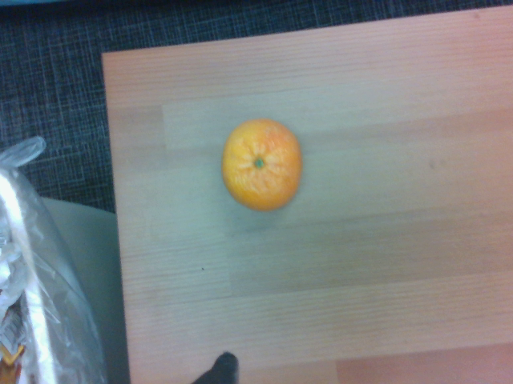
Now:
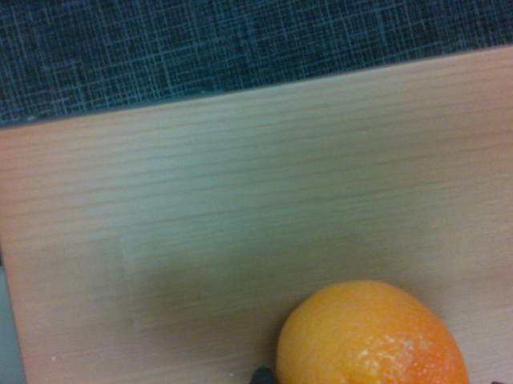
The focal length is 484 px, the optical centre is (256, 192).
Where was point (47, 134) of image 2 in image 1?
[133, 56]
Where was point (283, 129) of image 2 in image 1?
[240, 59]
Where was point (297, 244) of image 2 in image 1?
[244, 113]
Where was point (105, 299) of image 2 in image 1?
[153, 134]
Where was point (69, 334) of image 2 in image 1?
[135, 150]
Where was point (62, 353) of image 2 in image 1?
[131, 158]
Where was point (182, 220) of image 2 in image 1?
[191, 99]
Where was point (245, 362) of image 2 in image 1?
[217, 168]
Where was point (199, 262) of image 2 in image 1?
[198, 119]
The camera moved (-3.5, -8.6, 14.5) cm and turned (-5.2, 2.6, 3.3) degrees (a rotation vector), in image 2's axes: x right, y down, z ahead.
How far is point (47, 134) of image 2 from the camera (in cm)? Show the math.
In image 1: (133, 56)
Lens distortion: small
Corrected for the turn = (133, 56) rotated by (5.2, -2.6, -3.3) degrees = (96, 13)
Shift in y = 13 - 134 = -121 px
Pixels from centre = 13 - 192 = -179 px
Depth = (focal length × move down - pixels from centre × move ahead) / shift = (484 × (-8.6) - (-179) × 14.5) / (-121) = (-4162.4 - (-2595.5)) / (-121) = -1566.9 / (-121) = 12.9 cm
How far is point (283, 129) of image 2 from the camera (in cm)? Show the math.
In image 1: (240, 59)
Lens distortion: small
Corrected for the turn = (240, 59) rotated by (5.2, -2.6, -3.3) degrees = (208, 12)
Shift in y = 12 - 129 = -117 px
Pixels from centre = 12 - 192 = -180 px
Depth = (focal length × move down - pixels from centre × move ahead) / shift = (484 × (-8.6) - (-180) × 14.5) / (-117) = (-4162.4 - (-2610)) / (-117) = -1552.4 / (-117) = 13.3 cm
